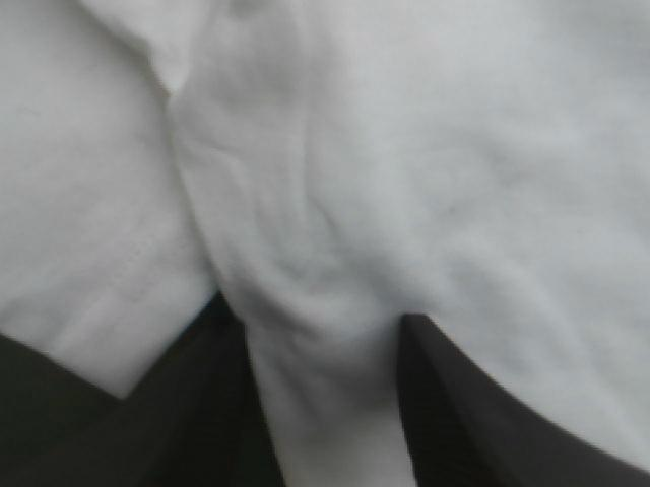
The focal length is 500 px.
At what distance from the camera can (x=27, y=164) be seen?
104 millimetres

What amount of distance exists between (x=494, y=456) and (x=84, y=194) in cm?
9.1

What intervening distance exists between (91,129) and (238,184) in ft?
0.105

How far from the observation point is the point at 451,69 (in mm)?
114

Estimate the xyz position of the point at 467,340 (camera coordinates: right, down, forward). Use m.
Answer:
(0.035, 0.029, 0.121)

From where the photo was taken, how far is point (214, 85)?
0.107 meters

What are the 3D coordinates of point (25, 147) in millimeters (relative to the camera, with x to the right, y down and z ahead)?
(-60, -15, 104)

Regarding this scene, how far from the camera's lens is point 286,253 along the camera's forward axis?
0.362 feet

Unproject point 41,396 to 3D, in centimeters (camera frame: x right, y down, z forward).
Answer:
(-6.2, 4.0, 11.3)

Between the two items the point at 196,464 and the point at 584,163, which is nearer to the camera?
the point at 196,464

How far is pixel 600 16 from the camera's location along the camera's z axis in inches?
4.49

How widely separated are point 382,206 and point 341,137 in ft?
0.058

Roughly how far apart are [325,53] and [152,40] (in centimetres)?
3.6

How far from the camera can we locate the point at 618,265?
0.406 ft

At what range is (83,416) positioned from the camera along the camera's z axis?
11.5cm

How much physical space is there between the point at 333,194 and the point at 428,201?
23mm

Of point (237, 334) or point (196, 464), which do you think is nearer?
point (196, 464)

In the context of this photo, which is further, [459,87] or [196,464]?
[459,87]

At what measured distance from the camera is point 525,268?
12.2 cm

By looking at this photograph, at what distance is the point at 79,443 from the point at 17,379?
0.056 metres

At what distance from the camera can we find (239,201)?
10.9 centimetres
